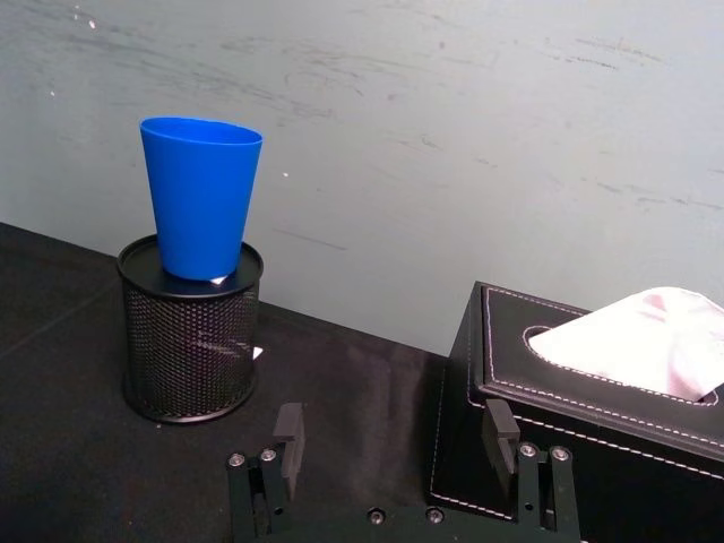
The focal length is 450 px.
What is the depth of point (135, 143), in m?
0.699
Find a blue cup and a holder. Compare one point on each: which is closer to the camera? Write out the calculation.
Blue cup: at (200, 194), depth ≈ 22.7 cm
Holder: at (189, 335), depth ≈ 25.0 cm
Compare the depths: 22.7 < 25.0
Answer: blue cup
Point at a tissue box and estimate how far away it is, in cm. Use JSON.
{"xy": [588, 419], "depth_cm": 21.6}
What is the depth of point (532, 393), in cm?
22.6
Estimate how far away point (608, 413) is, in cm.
22.3
